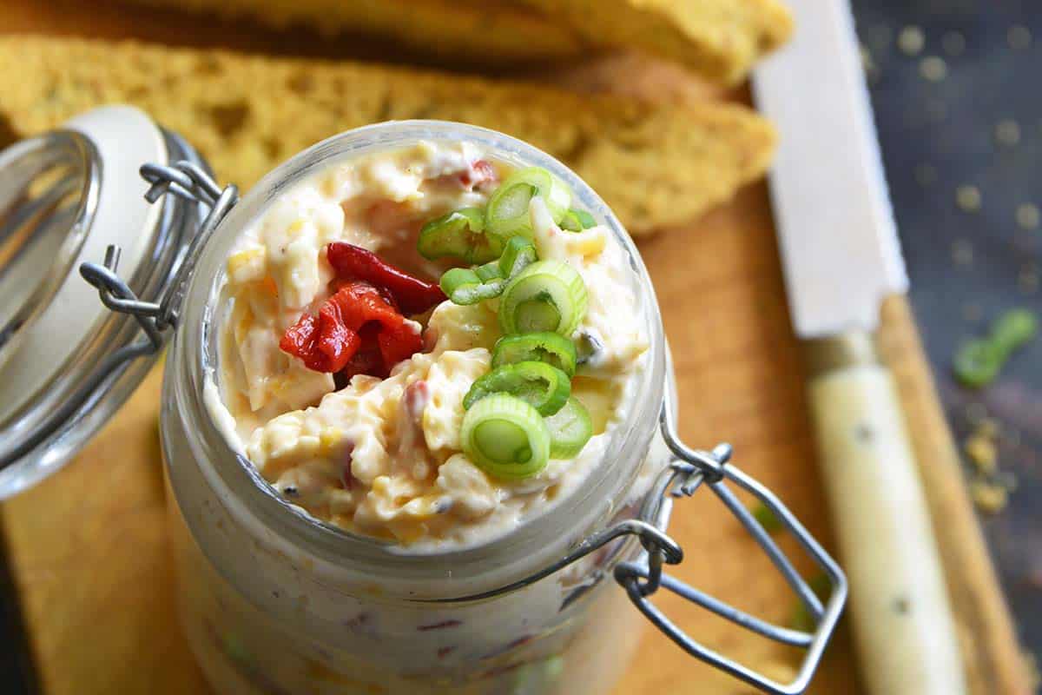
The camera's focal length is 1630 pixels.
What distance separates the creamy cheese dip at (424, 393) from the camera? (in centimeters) The camera is 28.4 cm from the creamy cheese dip at (424, 393).
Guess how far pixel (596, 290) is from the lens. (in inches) Somewhere near 11.8 in.
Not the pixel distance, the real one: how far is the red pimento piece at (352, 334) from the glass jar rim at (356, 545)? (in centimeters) Straight line: 3.9 cm.
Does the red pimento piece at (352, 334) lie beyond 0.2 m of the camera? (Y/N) Y
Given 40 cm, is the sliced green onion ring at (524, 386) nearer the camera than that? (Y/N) Y
